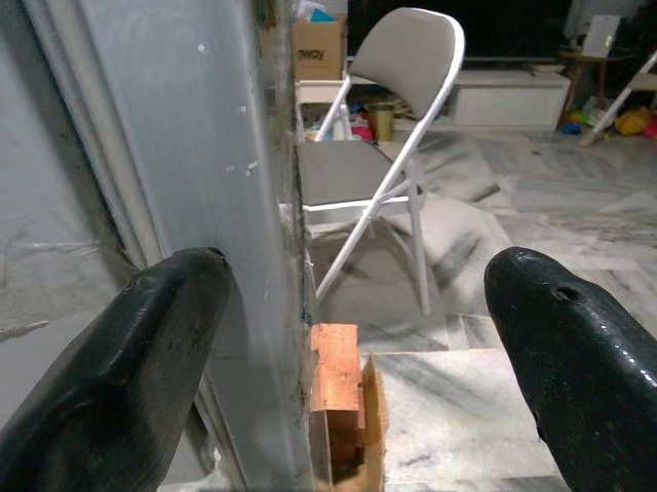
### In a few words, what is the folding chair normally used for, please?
Sitting on

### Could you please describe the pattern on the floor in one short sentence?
The floor has a pale, marble-like surface with darker grey streaks.

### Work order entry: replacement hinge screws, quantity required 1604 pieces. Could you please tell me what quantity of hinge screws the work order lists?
1604 pieces

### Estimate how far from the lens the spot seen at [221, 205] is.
Measured from the camera, the spot seen at [221, 205] is 9.5 cm away.

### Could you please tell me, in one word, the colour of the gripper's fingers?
Black

